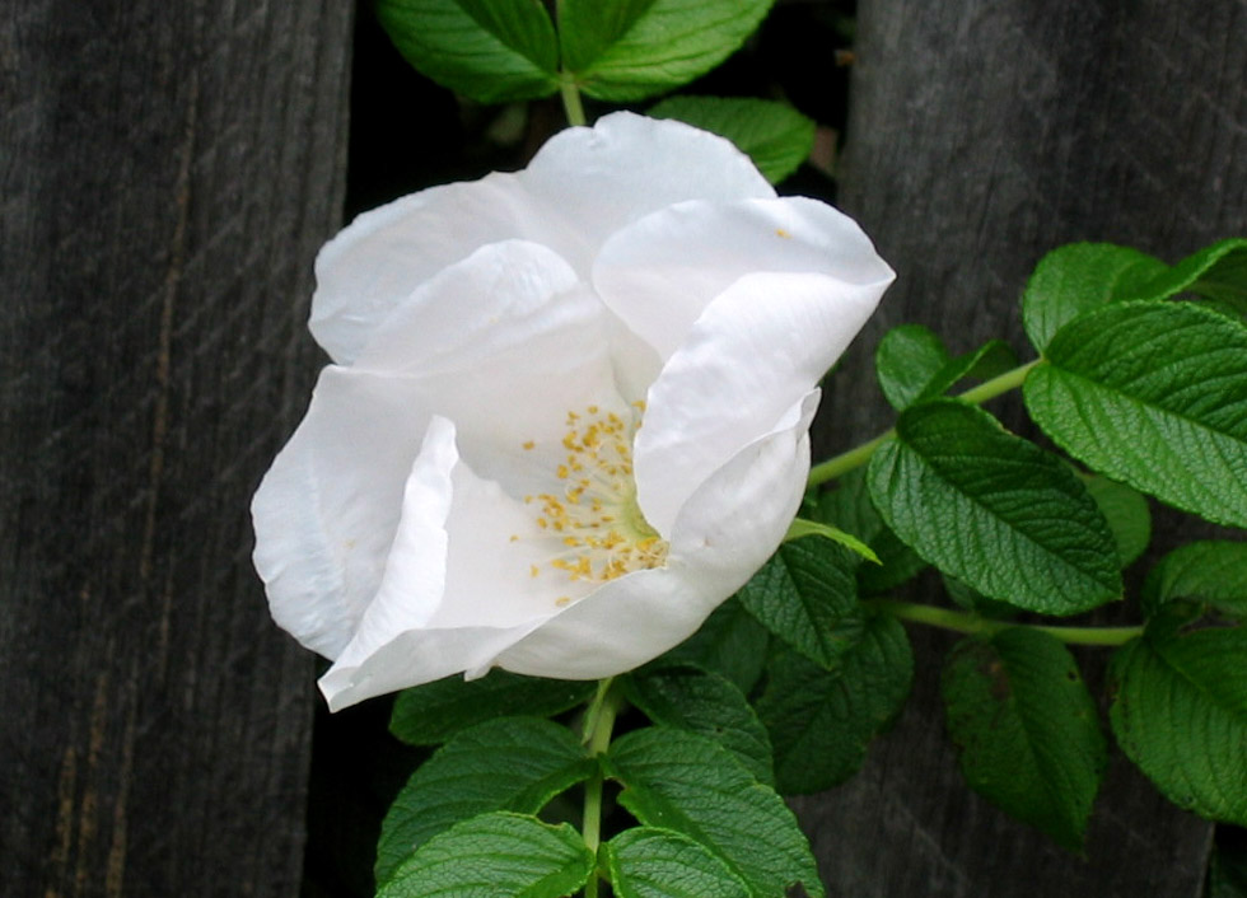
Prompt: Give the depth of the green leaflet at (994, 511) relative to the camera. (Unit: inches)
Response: That's 10 in.

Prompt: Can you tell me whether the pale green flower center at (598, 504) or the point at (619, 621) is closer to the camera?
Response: The closer one is the point at (619, 621).

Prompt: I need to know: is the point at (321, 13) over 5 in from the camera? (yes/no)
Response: Yes

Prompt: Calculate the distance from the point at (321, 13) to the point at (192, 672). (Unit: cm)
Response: roughly 10 cm

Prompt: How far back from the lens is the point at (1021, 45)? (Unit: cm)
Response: 29 cm or so.

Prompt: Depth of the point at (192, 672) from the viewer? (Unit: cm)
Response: The point at (192, 672) sits about 29 cm away.

